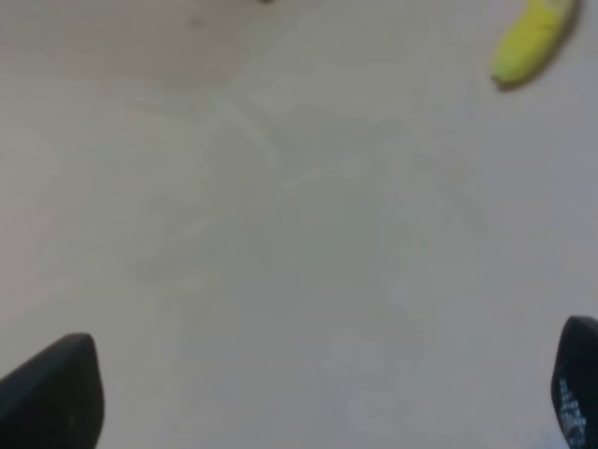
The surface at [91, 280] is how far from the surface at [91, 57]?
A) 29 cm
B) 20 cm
B) 20 cm
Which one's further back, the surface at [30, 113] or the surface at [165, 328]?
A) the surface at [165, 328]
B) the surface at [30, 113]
B) the surface at [30, 113]
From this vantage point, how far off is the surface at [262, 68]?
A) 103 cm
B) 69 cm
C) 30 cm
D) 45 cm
D) 45 cm
